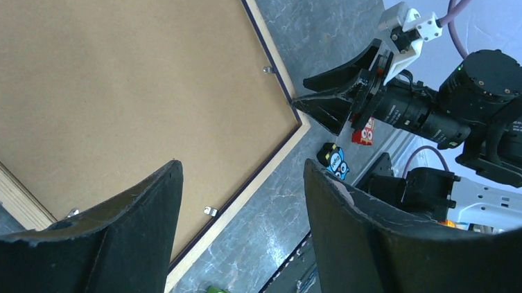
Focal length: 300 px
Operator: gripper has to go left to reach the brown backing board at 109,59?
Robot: yep
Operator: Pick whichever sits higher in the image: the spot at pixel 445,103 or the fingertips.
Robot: the spot at pixel 445,103
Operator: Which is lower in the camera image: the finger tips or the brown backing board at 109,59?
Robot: the finger tips
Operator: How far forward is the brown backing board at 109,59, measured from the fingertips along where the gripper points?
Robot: approximately 6 in
